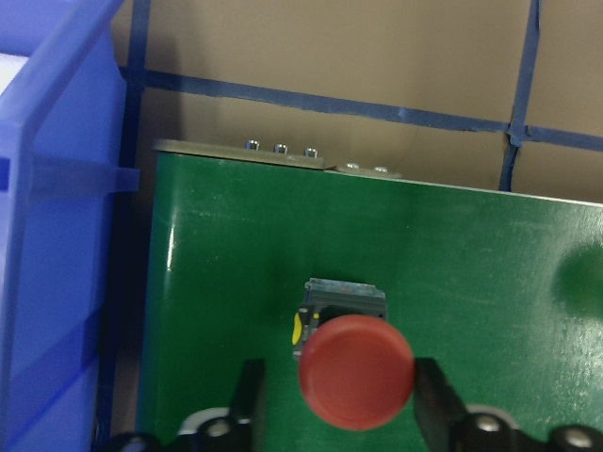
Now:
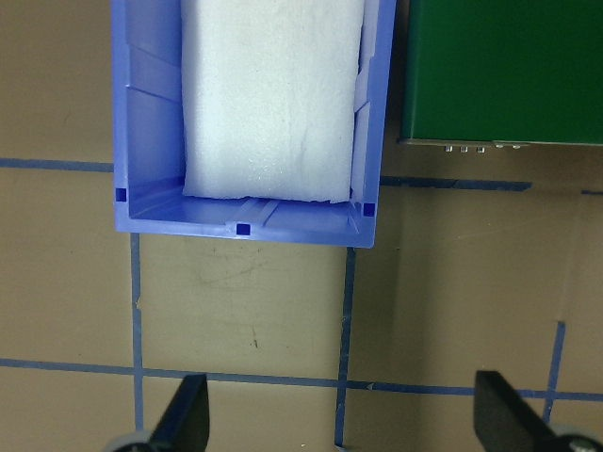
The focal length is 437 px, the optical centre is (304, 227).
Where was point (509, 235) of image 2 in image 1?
out of view
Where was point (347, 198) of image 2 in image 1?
out of view
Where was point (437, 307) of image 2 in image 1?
out of view
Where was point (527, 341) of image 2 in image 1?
out of view
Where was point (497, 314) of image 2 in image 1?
out of view
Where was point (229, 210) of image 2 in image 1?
out of view
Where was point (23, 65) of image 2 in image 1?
out of view
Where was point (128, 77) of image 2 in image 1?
out of view
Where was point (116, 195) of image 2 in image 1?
out of view
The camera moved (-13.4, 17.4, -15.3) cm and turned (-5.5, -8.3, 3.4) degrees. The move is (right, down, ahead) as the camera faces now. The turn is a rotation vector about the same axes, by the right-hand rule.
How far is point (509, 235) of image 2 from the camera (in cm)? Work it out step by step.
Same point in image 1: out of view, so can't triangulate
Depth by eye ≈ 47.1 cm
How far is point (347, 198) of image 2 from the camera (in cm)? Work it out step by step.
Same point in image 1: out of view, so can't triangulate
Depth by eye ≈ 43.6 cm
